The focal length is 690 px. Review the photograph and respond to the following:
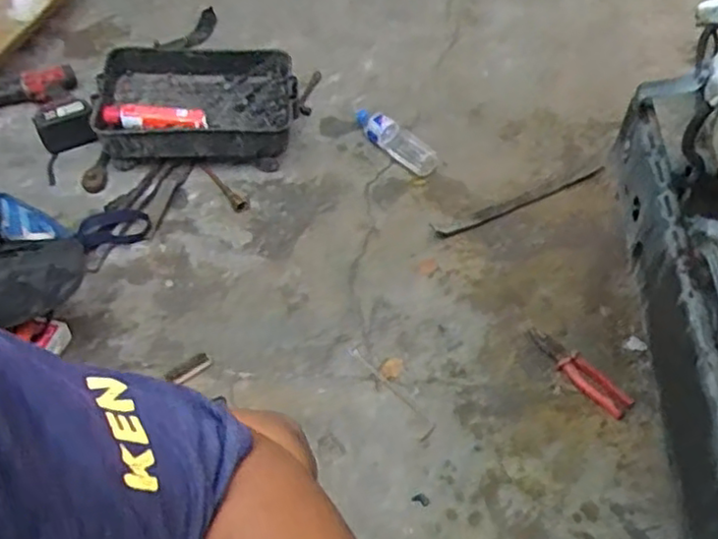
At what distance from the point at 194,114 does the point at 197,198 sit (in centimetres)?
16.3

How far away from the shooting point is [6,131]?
4.567 ft

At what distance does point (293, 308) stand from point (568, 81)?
925 millimetres

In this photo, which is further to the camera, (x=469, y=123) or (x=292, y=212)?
(x=469, y=123)

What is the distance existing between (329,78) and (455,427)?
930 millimetres

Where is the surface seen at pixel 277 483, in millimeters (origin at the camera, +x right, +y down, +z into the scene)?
(-42, 110, 354)

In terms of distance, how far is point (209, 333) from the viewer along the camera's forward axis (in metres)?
1.143

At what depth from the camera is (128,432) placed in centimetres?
30.8

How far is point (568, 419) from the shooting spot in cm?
107.9

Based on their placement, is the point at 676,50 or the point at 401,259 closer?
the point at 401,259

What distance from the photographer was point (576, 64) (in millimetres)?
1677

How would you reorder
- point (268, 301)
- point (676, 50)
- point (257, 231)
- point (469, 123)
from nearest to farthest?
point (268, 301), point (257, 231), point (469, 123), point (676, 50)

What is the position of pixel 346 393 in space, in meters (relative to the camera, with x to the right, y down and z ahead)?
(-0.019, 0.196, 1.082)

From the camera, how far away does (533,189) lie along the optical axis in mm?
1389

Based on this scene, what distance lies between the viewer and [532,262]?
1.300m

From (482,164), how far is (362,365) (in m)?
0.559

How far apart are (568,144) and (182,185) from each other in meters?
0.822

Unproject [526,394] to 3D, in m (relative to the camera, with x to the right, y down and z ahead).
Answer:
(0.269, 0.201, 1.103)

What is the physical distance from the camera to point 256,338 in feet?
3.737

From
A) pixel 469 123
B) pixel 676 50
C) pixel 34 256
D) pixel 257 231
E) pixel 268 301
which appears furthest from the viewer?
pixel 676 50

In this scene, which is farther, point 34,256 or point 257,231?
point 257,231

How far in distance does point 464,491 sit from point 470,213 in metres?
0.563

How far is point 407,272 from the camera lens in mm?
1259
